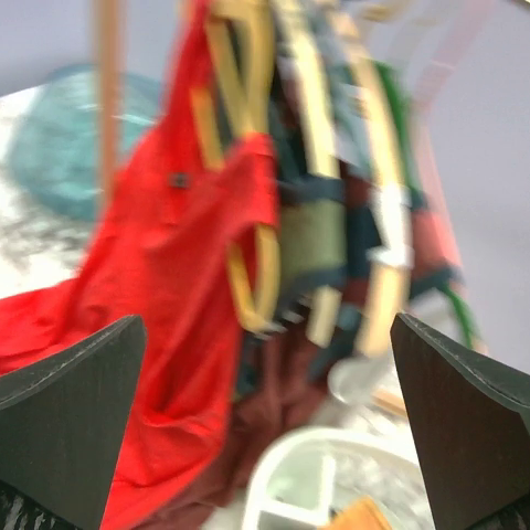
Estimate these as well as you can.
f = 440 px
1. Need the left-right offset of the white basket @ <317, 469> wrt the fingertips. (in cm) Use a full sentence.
To line the gripper up with the white basket @ <317, 469>, it needs to move 4.6 cm right.
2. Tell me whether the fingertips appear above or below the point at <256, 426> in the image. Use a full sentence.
In the image, the fingertips are above the point at <256, 426>.
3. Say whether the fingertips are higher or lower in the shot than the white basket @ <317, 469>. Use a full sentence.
The fingertips are higher in the shot.
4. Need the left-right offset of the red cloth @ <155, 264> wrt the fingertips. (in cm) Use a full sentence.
To line the gripper up with the red cloth @ <155, 264>, it needs to move 12.7 cm left.
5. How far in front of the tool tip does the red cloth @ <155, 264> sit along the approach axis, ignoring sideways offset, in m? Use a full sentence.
Along the tool axis, the red cloth @ <155, 264> sits beyond the tool tip by 0.212 m.
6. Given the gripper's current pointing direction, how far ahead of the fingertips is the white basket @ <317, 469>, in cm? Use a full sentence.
The forward offset of the white basket @ <317, 469> from the gripper's fingertips along the approach axis is 6.7 cm.
